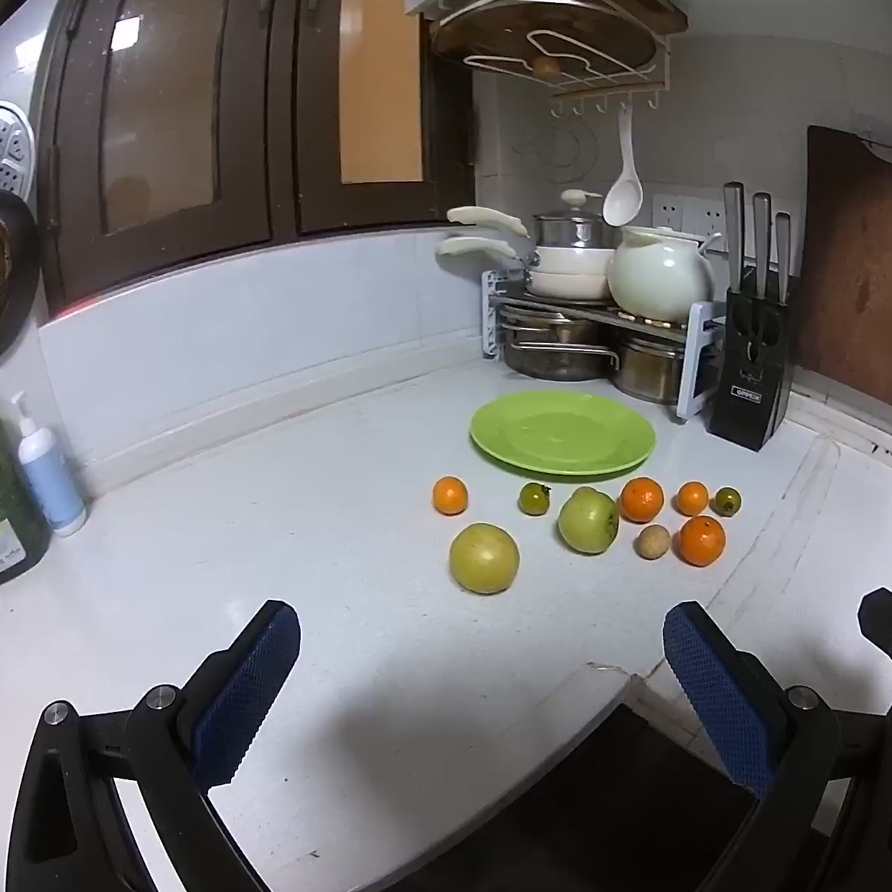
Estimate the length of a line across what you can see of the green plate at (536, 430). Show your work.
True size ≈ 21.8 cm
Edges: (471, 426), (655, 438)
Size in pixels = √((655 − 471)² + (438 − 426)²) = 184 px
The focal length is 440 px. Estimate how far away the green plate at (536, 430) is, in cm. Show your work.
Depth = focal length × true size / size in pixels = 440 × 21.8 / 184 = 52.1 cm
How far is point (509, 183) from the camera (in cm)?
68.0
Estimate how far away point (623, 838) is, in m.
0.202
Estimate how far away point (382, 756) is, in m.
0.209
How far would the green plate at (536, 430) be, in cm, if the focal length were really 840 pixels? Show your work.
Depth = focal length × true size / size in pixels = 840 × 21.8 / 184 = 99.5 cm
